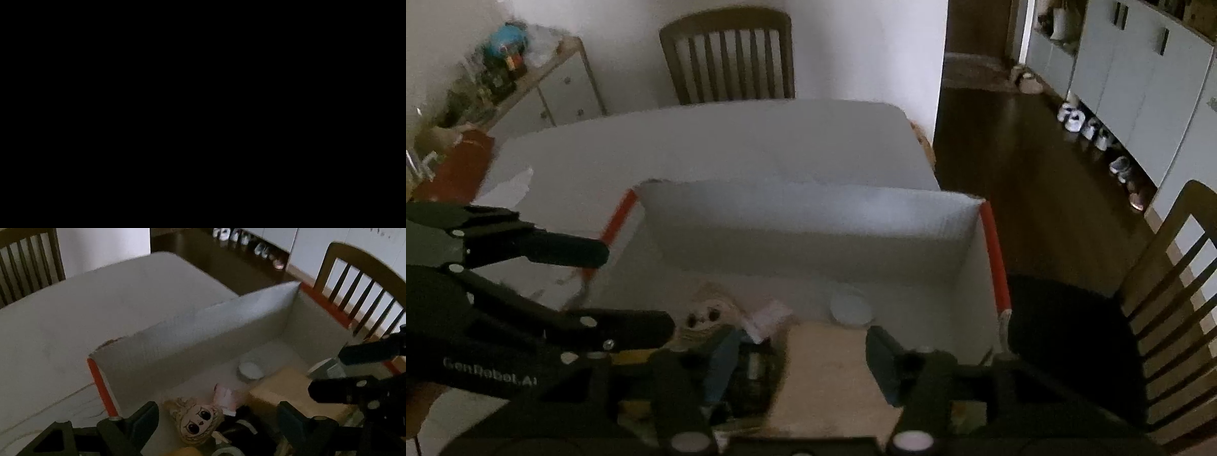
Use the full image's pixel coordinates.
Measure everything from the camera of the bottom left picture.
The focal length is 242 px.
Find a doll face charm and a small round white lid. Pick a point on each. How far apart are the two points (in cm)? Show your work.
Doll face charm: at (196, 421), depth: about 22.5 cm
Small round white lid: at (250, 371), depth: about 32.7 cm
Gap in the image plane: about 7.5 cm
Depth gap = 32.7 - 22.5 = 10.2 cm
Straight-line distance = sqrt(gap in the image plane^2 + depth gap^2) = sqrt(7.5^2 + 10.2^2) = 12.7 cm
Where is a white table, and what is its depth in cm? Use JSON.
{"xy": [59, 326], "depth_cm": 34.3}
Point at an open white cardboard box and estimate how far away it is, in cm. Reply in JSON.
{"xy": [195, 329], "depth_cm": 25.1}
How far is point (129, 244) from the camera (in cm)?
114.4
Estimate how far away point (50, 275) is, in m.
0.87
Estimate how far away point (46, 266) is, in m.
0.82
